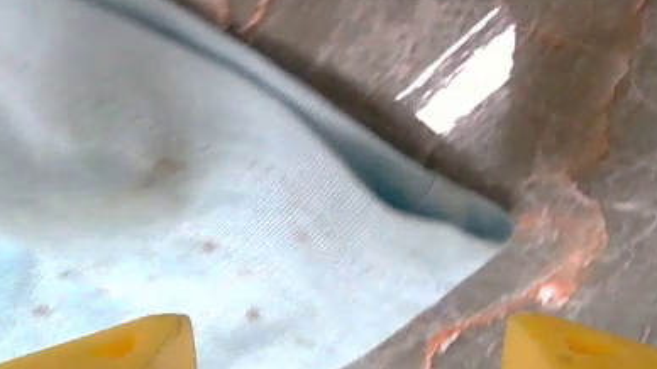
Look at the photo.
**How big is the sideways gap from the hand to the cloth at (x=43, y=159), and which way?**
5.3 cm left, roughly.

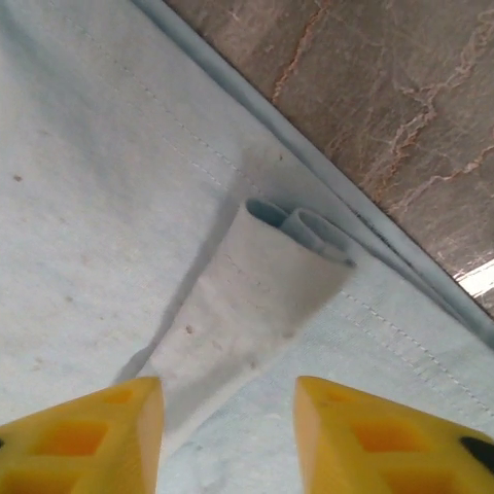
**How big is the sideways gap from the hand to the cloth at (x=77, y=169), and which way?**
4.6 cm left, roughly.

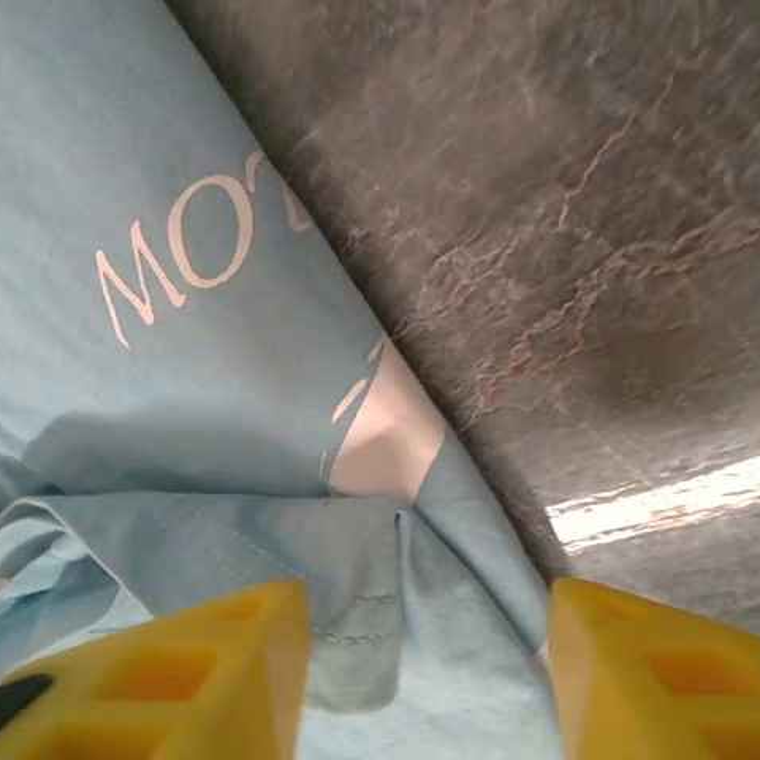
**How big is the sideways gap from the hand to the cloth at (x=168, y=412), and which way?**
5.0 cm left, roughly.

